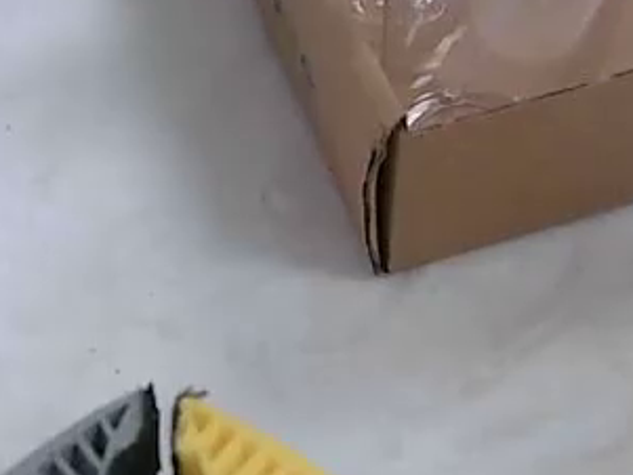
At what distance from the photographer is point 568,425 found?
200mm

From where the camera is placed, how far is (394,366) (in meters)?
0.209

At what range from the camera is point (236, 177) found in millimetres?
238

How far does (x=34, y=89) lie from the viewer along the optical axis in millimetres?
257

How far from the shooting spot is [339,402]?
204 mm

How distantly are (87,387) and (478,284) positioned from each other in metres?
0.091

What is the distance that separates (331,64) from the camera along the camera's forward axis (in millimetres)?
201

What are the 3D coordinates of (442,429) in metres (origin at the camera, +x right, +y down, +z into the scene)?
(0.026, 0.040, 0.200)

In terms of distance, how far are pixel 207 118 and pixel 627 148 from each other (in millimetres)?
104

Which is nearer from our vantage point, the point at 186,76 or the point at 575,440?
the point at 575,440

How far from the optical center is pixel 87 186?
0.237 metres

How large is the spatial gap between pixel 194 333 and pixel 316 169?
0.054 metres

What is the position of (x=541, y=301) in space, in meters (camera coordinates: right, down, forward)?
(0.050, 0.014, 0.217)

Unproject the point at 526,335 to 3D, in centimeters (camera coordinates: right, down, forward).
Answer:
(4.5, 2.1, 21.2)

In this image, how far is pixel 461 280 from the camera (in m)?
0.220

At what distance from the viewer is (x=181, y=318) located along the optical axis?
0.708ft

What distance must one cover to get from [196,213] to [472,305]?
0.069m

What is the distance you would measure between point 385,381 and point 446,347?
0.016 metres

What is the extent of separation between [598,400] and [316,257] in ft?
0.223

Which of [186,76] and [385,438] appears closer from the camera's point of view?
[385,438]

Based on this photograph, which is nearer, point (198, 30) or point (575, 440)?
point (575, 440)
